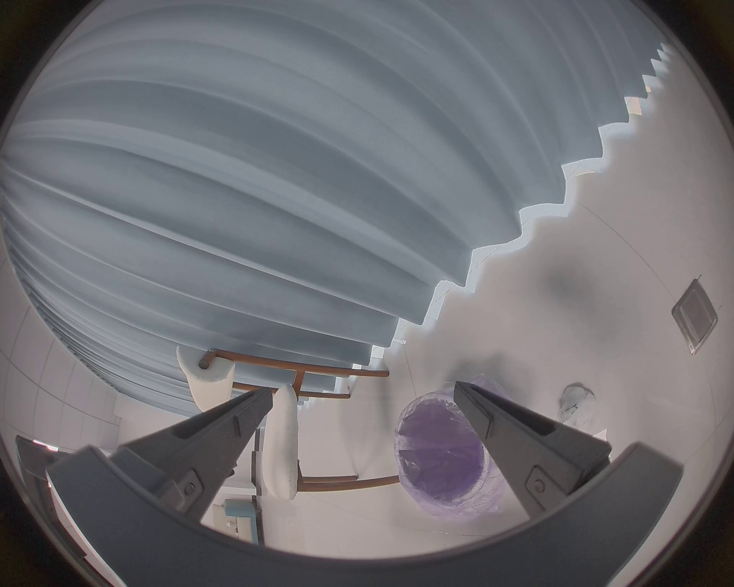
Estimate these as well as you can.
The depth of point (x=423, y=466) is 33.8 cm.
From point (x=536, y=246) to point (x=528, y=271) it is 7.8 cm.
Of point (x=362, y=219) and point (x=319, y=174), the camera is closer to point (x=319, y=174).
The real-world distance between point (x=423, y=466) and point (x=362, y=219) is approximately 54.3 cm.
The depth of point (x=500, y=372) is 45.8 cm.
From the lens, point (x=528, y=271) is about 46.1 cm away.
